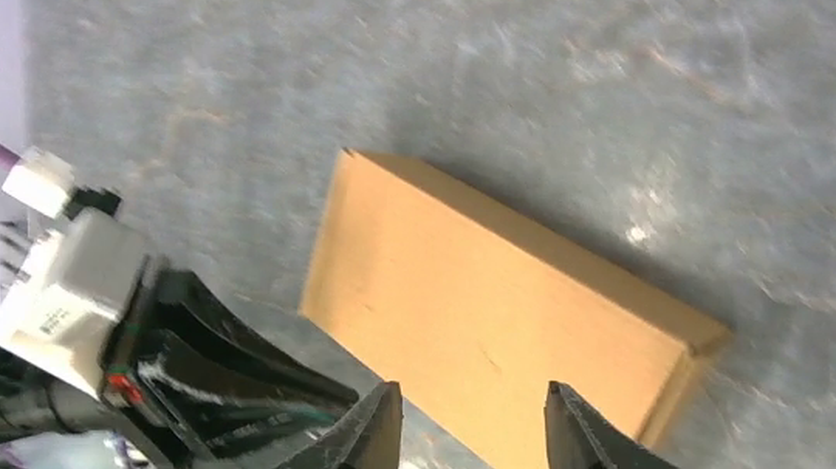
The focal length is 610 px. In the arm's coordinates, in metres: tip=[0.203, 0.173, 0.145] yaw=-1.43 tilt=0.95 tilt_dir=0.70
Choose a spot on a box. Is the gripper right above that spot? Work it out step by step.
Box: at (468, 304)
Spot straight below the gripper: (610, 348)
Offset right in the picture: about -0.062 m
Offset up in the picture: about 0.013 m
Picture right, in the arm's axes = (cos(yaw), sin(yaw)) = (cos(-1.43), sin(-1.43)) = (0.140, -0.990)
Picture up, in the arm's axes = (-sin(yaw), cos(yaw)) = (0.990, 0.140)
Move = offset right * picture right + offset up * picture up = -0.062 * (0.140, -0.990) + 0.013 * (0.990, 0.140) = (0.004, 0.063) m
Goal = tip + move = (0.203, 0.173) + (0.004, 0.063) = (0.207, 0.236) m
Length of the move = sqrt(0.004^2 + 0.063^2) = 0.063 m
Lined up (within 0.02 m)? 0.063 >= 0.02, so no
